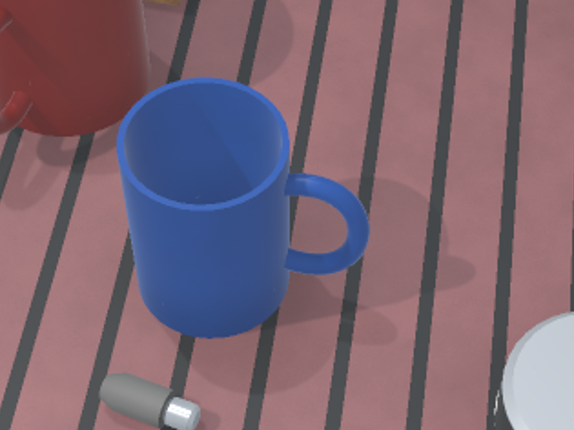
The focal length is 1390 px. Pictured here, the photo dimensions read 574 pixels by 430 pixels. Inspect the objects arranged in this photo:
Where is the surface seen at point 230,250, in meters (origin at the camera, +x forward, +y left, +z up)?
(0.584, 0.024, -0.015)

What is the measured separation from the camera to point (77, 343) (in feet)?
2.088

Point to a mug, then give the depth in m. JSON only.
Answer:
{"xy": [230, 243], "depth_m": 0.580}

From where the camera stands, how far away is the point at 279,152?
599 millimetres

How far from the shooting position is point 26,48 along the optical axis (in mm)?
659

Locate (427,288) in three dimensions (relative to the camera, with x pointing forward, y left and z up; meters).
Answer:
(0.654, -0.066, -0.035)

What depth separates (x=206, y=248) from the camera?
581 mm

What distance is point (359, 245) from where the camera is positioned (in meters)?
0.607

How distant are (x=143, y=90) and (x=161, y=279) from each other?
0.478 ft

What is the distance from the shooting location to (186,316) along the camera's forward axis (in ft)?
2.052

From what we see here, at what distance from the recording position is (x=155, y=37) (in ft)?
2.461

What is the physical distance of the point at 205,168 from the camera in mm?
647
